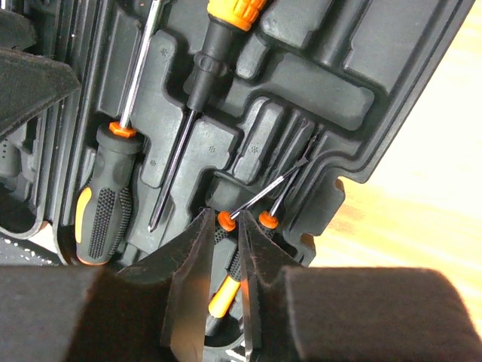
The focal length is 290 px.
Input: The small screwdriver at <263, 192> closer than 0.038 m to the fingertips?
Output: Yes
